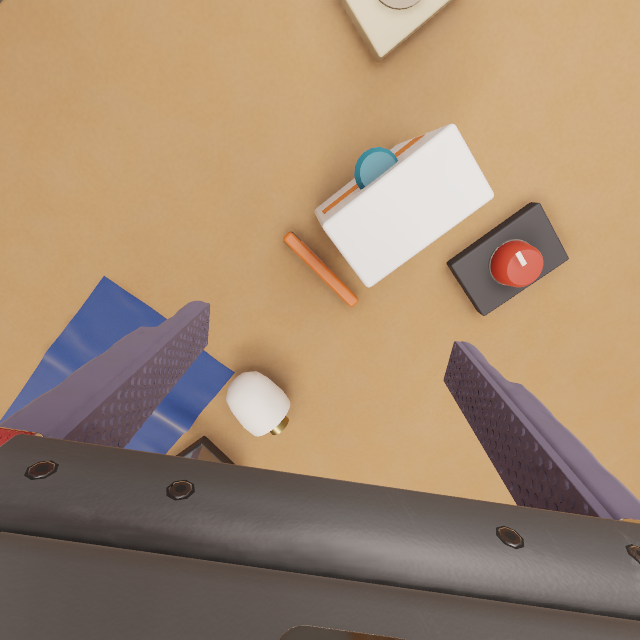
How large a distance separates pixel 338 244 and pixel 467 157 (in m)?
0.122

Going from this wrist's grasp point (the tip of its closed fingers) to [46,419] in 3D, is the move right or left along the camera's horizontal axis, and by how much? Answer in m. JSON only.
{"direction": "left", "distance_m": 0.072}

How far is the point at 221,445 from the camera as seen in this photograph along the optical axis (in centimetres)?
59.9

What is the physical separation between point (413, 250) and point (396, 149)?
5.99 inches

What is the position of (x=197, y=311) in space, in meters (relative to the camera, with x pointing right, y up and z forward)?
(-0.059, 0.004, 0.187)

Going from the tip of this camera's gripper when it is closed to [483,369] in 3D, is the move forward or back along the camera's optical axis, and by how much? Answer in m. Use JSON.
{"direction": "back", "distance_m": 0.035}

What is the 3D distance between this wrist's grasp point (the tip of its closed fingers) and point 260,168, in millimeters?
336

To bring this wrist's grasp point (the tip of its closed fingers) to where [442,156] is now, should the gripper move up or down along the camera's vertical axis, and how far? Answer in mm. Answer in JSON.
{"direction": "up", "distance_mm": 141}

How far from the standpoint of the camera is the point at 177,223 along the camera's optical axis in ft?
1.596

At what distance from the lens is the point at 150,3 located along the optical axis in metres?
0.411

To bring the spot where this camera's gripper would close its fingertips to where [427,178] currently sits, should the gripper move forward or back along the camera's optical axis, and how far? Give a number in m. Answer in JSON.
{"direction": "forward", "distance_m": 0.104}

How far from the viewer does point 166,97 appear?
44.0cm

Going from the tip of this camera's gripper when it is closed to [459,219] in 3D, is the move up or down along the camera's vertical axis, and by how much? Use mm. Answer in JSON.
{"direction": "up", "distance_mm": 96}

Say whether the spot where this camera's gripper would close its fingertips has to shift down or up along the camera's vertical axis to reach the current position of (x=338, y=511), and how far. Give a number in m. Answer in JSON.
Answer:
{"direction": "down", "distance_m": 0.022}

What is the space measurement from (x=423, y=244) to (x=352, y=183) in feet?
0.482

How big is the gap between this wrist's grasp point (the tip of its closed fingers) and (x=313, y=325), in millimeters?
334

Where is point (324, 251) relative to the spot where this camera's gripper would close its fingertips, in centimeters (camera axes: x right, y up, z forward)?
(0.1, 10.1, 30.0)

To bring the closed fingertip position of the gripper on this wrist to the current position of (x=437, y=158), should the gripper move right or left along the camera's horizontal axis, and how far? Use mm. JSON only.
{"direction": "right", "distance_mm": 88}

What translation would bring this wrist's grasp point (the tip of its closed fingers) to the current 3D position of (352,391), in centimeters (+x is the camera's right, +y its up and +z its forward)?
(4.3, -9.5, 37.2)

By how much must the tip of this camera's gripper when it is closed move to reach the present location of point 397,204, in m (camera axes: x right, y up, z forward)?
(0.058, 0.106, 0.110)
